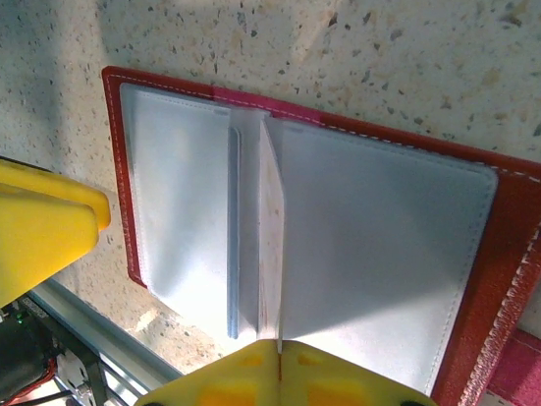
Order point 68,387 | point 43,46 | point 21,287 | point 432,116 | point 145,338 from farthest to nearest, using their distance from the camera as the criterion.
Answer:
point 68,387
point 145,338
point 43,46
point 21,287
point 432,116

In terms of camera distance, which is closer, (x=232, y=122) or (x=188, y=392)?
(x=188, y=392)

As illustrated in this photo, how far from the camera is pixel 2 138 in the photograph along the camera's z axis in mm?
274

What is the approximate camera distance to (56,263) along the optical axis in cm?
12.2

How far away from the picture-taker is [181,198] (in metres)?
0.148

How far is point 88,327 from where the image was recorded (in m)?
0.308

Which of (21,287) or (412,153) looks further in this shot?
(21,287)

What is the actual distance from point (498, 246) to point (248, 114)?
76 millimetres

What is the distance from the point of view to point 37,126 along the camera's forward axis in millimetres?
229

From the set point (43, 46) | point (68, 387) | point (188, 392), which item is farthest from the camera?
point (68, 387)

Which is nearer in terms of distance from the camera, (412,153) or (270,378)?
(270,378)

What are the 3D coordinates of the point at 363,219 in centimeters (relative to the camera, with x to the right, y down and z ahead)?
(2.5, 0.4, 10.2)

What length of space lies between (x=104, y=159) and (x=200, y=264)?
8.1 centimetres

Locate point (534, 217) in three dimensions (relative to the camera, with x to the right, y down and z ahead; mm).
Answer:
(55, 3, 79)

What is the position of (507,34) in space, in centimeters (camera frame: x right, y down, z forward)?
(4.7, -3.3, 7.6)

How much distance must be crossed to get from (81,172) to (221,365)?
172 mm

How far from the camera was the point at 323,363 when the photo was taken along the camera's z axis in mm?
76

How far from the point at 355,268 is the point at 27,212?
9.7cm

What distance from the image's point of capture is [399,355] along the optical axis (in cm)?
10.7

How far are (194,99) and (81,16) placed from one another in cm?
7.7

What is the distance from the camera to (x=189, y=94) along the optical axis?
5.32 inches

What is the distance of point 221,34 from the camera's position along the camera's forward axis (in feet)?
0.396

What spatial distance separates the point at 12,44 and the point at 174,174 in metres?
0.148
